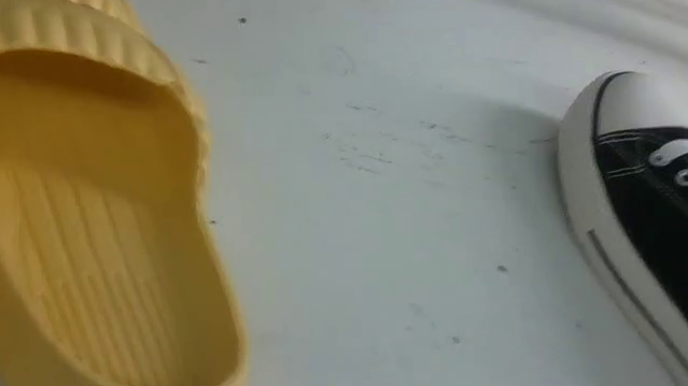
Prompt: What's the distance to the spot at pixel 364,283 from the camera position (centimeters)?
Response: Estimated at 40.1 centimeters.

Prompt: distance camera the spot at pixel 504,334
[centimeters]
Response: 41.6 centimeters or so.

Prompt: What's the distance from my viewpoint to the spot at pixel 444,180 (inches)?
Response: Estimated at 18.6 inches.

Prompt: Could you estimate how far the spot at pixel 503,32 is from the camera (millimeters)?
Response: It's 595 millimeters away.

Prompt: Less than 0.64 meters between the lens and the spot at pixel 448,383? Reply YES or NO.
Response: YES

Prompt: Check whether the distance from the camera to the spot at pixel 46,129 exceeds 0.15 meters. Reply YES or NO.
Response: YES

